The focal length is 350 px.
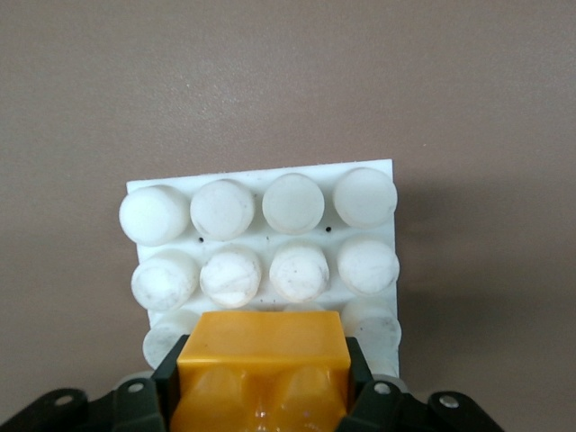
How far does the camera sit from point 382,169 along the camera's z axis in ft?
0.544

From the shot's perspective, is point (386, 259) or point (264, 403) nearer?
point (264, 403)

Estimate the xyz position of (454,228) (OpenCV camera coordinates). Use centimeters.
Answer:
(8.2, 0.4, 17.4)

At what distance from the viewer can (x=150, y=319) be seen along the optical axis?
0.180 meters

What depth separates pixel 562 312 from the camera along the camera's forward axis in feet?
0.597

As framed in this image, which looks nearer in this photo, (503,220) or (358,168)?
(358,168)

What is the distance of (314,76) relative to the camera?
0.162 m

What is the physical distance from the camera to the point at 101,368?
0.191 metres

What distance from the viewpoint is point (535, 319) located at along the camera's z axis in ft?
0.599

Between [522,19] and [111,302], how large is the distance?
0.243m

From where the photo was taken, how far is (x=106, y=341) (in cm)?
18.8

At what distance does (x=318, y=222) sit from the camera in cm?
15.6

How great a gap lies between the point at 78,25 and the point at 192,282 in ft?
0.424

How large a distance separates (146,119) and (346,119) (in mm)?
96

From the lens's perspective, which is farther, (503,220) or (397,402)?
(503,220)

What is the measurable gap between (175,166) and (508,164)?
0.162 m

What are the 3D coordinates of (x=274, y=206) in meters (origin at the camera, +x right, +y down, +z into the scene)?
(-0.007, -0.006, 0.154)
